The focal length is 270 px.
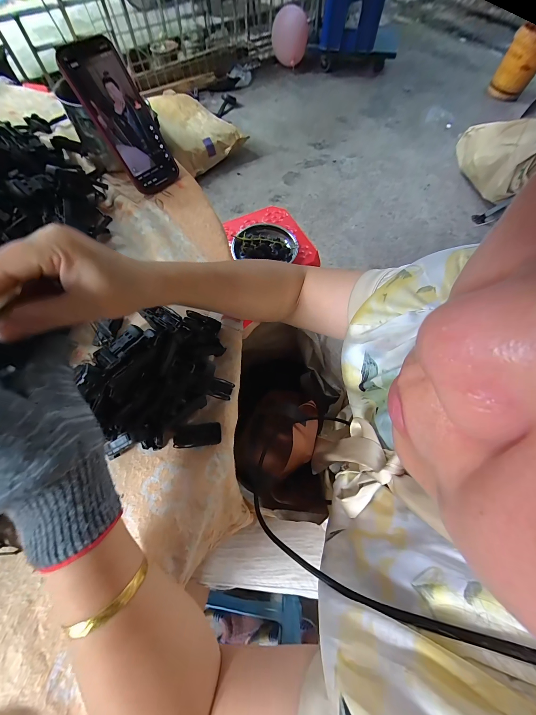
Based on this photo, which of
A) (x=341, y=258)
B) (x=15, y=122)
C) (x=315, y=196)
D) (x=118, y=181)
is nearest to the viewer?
(x=118, y=181)

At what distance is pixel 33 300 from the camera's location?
0.175 m

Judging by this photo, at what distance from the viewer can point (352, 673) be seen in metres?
0.152

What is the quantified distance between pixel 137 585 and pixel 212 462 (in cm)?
10.3

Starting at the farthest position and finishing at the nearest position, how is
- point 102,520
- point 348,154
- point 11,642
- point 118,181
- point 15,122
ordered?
1. point 348,154
2. point 15,122
3. point 118,181
4. point 11,642
5. point 102,520

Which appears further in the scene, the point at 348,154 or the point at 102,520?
the point at 348,154

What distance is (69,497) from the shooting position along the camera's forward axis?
0.530ft

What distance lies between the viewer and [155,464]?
10.33 inches

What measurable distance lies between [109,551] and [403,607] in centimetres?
19.9

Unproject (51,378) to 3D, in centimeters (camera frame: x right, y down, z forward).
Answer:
(-14.2, 1.4, 17.5)

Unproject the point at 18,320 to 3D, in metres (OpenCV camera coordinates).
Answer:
(-0.157, -0.023, 0.167)

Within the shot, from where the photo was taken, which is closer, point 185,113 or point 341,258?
point 341,258

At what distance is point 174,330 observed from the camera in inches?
11.94

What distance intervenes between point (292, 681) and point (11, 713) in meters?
0.206

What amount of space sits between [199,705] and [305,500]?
0.928 ft

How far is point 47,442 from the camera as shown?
15.2 centimetres

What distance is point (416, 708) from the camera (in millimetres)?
131

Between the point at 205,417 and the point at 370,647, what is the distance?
0.688 feet

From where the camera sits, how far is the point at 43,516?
0.515 ft

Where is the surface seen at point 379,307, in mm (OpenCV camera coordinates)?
(109, -49, 258)

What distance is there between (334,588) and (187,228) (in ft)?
1.468

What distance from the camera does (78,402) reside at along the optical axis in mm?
182

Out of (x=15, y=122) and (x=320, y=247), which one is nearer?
(x=15, y=122)
